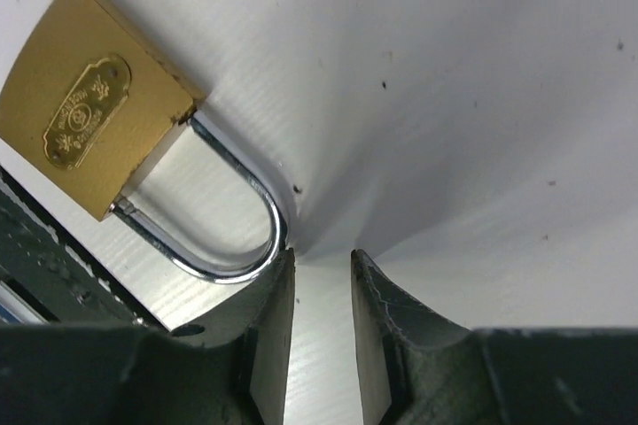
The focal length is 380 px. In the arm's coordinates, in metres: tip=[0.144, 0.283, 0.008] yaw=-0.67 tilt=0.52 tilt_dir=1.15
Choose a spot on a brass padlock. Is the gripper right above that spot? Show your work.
Brass padlock: pixel (97, 105)
Where the gripper would land: (323, 252)
Offset right in the picture ≈ -0.075 m
Offset up in the picture ≈ 0.058 m
Picture right, in the arm's axes = (cos(yaw), sin(yaw)) = (cos(-0.67), sin(-0.67)) = (0.784, -0.621)
Picture up, in the arm's axes = (-sin(yaw), cos(yaw)) = (0.621, 0.784)
Move = offset right × picture right + offset up × picture up = -0.075 × (0.784, -0.621) + 0.058 × (0.621, 0.784) = (-0.023, 0.092) m
New position = tip + move = (0.144, 0.283) + (-0.023, 0.092) = (0.121, 0.375) m
Distance to move = √((-0.023)² + 0.092²) = 0.095 m
Lined up (within 0.02 m)? 0.095 ≥ 0.02, so no
